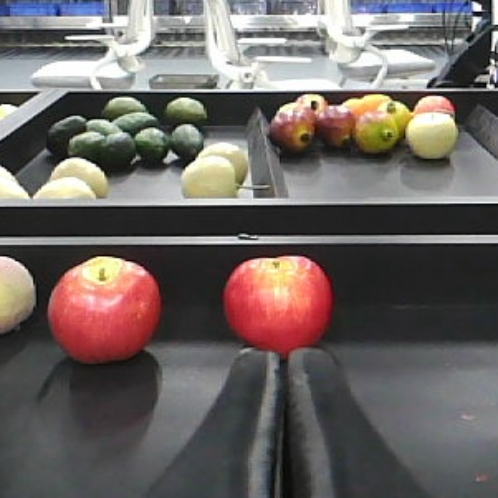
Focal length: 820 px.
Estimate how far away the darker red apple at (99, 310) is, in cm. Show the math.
Real size ≈ 9.5 cm
Edge pixels: (48, 310), (159, 310)
Size in pixels = 159 − 48 = 111 px
Depth = focal length × real size / size in pixels = 820 × 9.5 / 111 = 70.2 cm
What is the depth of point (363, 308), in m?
0.85
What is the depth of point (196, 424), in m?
0.65
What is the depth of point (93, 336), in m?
0.70
